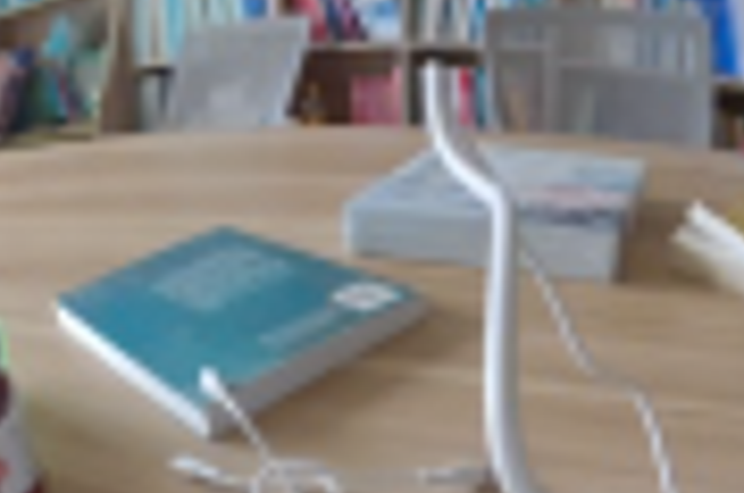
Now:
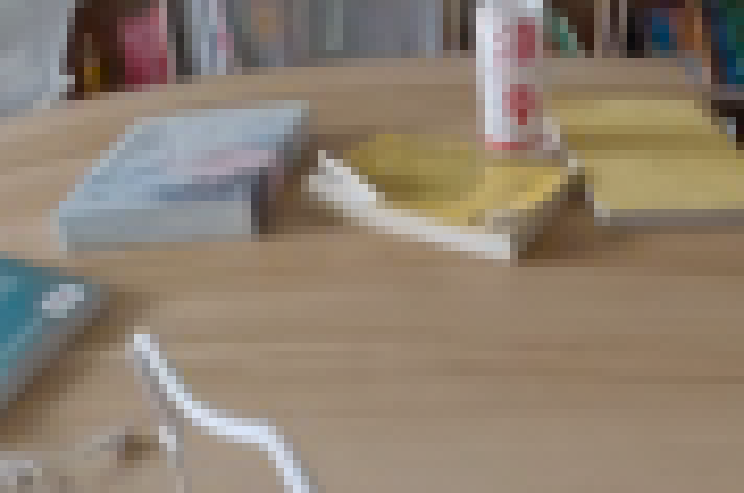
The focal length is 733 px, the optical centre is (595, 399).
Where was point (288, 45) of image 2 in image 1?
[549, 130]
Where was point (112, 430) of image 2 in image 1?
[458, 462]
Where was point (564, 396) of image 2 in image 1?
out of view
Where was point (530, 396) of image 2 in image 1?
out of view
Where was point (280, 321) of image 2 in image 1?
[672, 376]
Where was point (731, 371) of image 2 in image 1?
out of view
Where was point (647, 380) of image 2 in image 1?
out of view
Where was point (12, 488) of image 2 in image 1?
out of view
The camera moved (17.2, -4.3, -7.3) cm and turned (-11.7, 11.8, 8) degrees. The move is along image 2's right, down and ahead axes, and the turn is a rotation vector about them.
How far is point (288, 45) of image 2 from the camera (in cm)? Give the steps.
Same point in image 1: (549, 130)
Lens distortion: too large to triangulate
Depth by eye: about 124.1 cm
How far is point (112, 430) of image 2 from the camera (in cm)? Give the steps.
Same point in image 1: (458, 462)
Lens distortion: too large to triangulate
Depth by eye: about 39.2 cm
